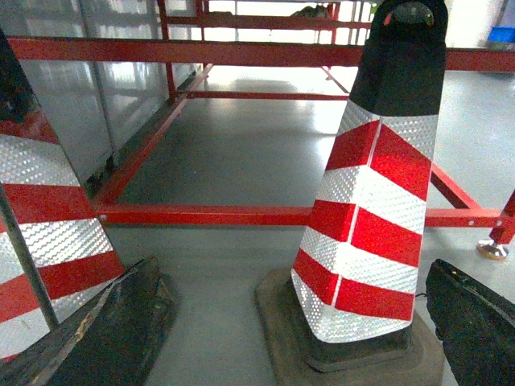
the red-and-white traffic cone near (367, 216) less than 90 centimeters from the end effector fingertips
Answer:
yes
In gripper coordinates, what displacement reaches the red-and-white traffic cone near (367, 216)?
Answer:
right 15.0 centimeters, down 20.6 centimeters, forward 34.3 centimeters
